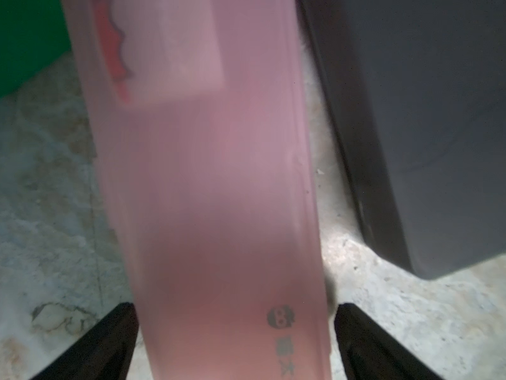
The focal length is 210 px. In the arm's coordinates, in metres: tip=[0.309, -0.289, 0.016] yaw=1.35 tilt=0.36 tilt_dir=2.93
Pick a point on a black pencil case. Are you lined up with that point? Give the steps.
Black pencil case: at (445, 131)
Going straight down, the gripper lands at: (237, 299)
Offset right in the image ≈ 0.073 m
Offset up in the image ≈ 0.072 m
Image right, in the arm's axes = (cos(yaw), sin(yaw)) = (cos(1.35), sin(1.35)) = (0.219, 0.976)
Image up, in the arm's axes = (-sin(yaw), cos(yaw)) = (-0.976, 0.219)
Move = offset right × image right + offset up × image up = 0.073 × (0.219, 0.976) + 0.072 × (-0.976, 0.219) = (-0.054, 0.087) m
Goal = tip + move = (0.309, -0.289) + (-0.054, 0.087) = (0.255, -0.202) m
Distance to move = √((-0.054)² + 0.087²) = 0.102 m
Lined up (within 0.02 m)? 0.102 ≥ 0.02, so no
